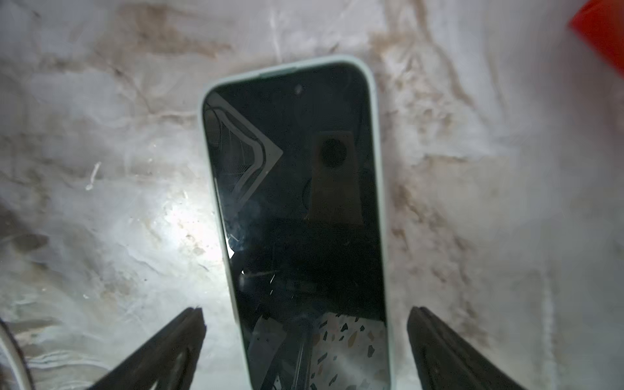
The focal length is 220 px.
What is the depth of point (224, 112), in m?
0.097
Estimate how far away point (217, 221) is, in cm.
10.9
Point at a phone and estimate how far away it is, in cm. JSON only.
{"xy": [293, 202], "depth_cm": 9.8}
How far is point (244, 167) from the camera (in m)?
0.099
